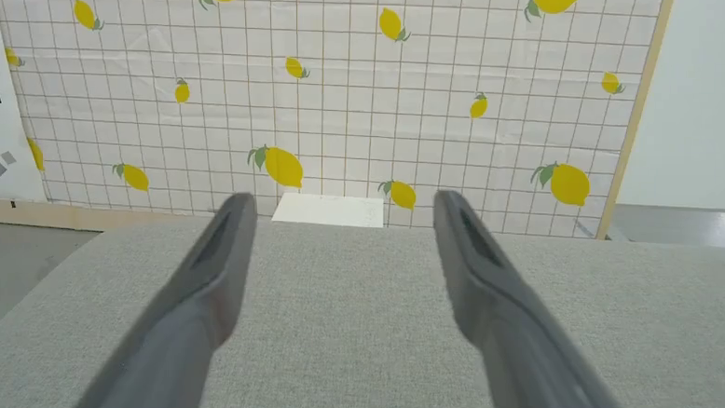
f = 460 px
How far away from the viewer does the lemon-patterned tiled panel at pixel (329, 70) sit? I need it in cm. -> approximately 86.5 centimetres
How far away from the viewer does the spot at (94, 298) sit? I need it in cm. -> approximately 35.3 centimetres
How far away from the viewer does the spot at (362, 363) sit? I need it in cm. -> approximately 30.1 centimetres
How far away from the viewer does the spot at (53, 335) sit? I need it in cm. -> approximately 31.8 centimetres
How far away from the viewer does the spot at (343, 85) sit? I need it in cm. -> approximately 87.9 centimetres
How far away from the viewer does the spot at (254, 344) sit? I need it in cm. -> approximately 31.1 centimetres
